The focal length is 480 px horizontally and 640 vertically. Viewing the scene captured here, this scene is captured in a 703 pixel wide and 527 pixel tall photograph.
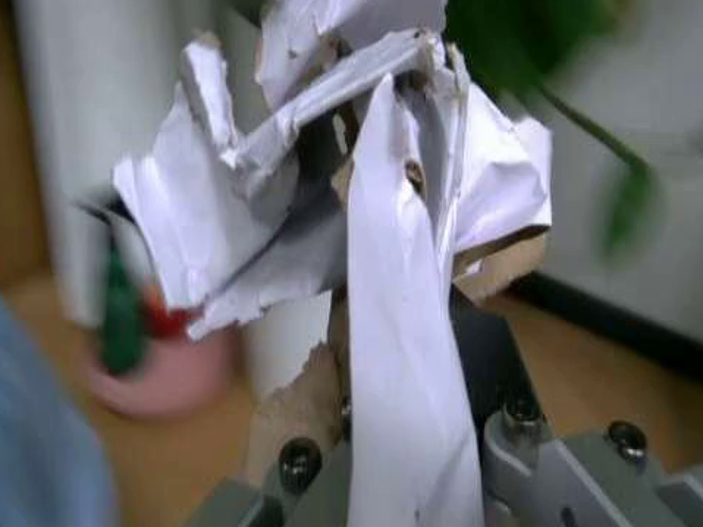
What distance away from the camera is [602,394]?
0.804m

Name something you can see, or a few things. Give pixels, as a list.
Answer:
- crumpled white paper wad (357, 193)

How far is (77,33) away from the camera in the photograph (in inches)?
26.06

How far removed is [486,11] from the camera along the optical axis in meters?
0.344

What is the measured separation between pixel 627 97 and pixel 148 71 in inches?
30.75

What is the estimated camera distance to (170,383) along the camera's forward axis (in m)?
0.703

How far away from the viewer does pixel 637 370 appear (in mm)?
858

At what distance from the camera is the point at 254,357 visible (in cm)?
67.7

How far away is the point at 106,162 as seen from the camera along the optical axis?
0.723 metres

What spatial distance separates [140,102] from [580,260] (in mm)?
820

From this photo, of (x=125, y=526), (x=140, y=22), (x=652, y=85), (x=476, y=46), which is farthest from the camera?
(x=652, y=85)

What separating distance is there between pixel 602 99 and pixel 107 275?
0.839 m

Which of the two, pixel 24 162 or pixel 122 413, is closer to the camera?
pixel 122 413

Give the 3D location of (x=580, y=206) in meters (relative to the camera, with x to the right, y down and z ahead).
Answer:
(0.448, -0.084, 0.904)

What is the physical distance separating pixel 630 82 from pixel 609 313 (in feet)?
1.085

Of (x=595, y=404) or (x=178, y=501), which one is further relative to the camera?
(x=595, y=404)

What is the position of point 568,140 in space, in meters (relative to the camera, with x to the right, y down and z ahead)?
(0.410, -0.174, 0.878)

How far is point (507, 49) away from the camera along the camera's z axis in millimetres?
340
